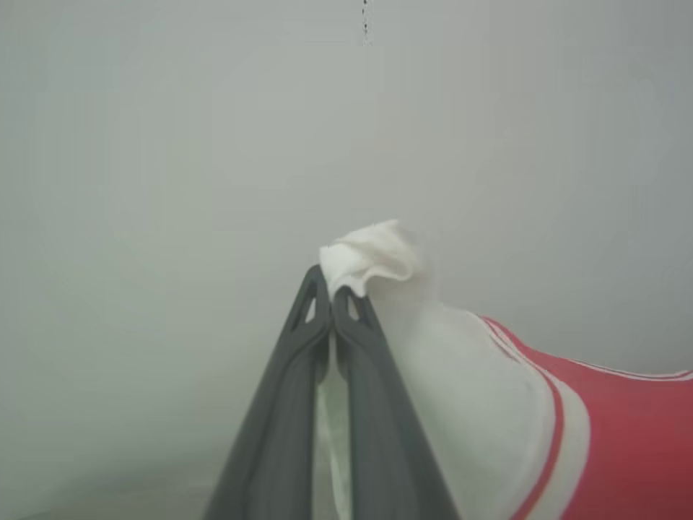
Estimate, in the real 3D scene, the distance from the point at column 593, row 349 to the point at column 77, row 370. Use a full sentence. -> The real-world distance between the point at column 593, row 349 and the point at column 77, row 370 is approximately 822 mm.
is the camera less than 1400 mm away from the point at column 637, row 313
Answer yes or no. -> yes
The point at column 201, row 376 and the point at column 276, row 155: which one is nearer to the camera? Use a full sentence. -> Between the point at column 201, row 376 and the point at column 276, row 155, the one closer to the camera is the point at column 276, row 155.
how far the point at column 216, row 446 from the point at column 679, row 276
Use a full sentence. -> A string stretched from the point at column 216, row 446 to the point at column 679, row 276 would measure 818 mm.
